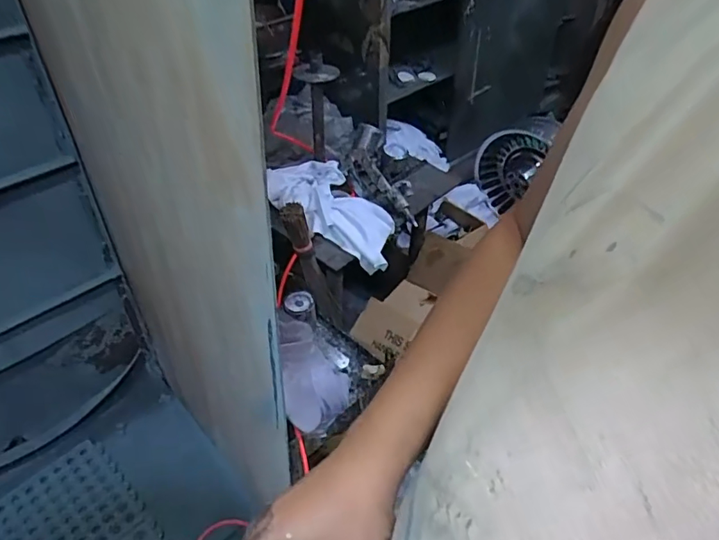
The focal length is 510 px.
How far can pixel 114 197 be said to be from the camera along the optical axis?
0.913 m

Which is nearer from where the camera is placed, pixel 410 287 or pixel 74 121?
pixel 74 121

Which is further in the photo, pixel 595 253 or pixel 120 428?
pixel 120 428

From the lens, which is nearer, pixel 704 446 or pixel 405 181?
pixel 704 446

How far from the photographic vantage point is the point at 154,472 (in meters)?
1.336

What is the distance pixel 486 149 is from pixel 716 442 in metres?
2.199

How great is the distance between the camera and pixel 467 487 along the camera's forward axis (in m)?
0.248

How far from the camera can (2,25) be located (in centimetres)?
75.5

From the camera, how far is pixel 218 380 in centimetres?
101.1

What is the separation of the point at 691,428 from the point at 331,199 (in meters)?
1.159

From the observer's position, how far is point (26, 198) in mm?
942

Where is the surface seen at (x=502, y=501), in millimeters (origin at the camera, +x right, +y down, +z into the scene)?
(63, 103, 226)

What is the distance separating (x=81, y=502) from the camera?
1.280 m

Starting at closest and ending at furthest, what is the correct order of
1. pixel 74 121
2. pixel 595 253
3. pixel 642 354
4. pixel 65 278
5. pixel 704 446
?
pixel 704 446 < pixel 642 354 < pixel 595 253 < pixel 74 121 < pixel 65 278

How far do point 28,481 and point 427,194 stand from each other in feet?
4.149

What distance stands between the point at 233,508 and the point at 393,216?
2.627 feet

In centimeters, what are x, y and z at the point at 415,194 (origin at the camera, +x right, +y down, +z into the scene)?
(15.0, -20.2, 137.0)

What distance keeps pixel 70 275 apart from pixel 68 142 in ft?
1.074

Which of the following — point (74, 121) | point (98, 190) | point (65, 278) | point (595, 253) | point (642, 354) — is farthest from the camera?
point (65, 278)

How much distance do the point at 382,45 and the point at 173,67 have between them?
4.597 ft

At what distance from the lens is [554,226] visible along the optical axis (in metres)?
0.229

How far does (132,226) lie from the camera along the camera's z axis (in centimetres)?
89.0

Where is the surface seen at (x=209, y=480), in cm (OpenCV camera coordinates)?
(-38.2, 53.5, 129.7)
